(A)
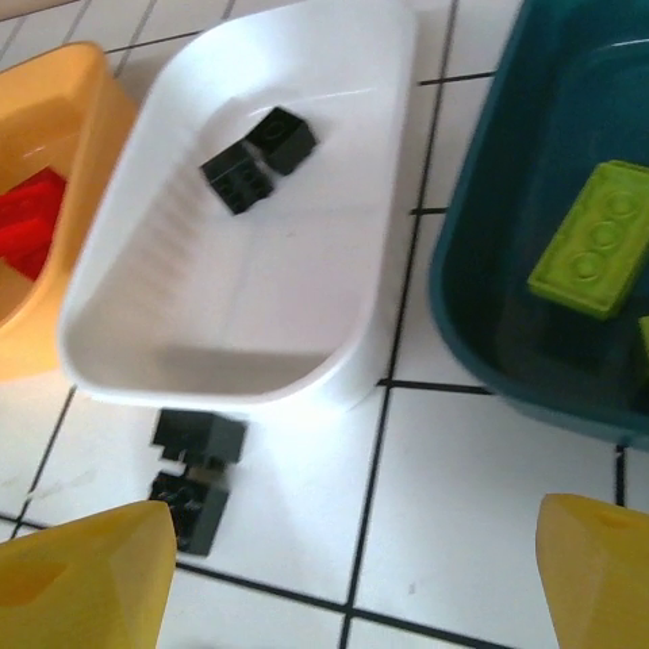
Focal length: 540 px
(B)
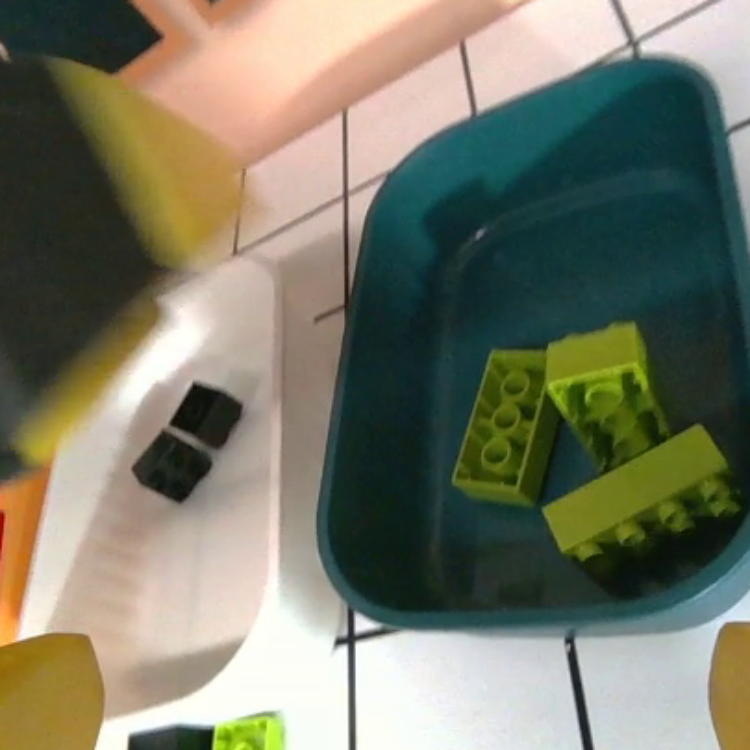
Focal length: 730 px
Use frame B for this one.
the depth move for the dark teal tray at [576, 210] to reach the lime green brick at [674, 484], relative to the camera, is closer
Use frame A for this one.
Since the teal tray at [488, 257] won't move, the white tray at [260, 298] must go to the right in the image to meet it.
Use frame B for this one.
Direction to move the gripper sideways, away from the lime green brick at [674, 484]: left.
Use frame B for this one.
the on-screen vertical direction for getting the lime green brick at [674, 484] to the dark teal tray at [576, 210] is up
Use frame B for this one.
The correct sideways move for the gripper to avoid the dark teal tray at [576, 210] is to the left.
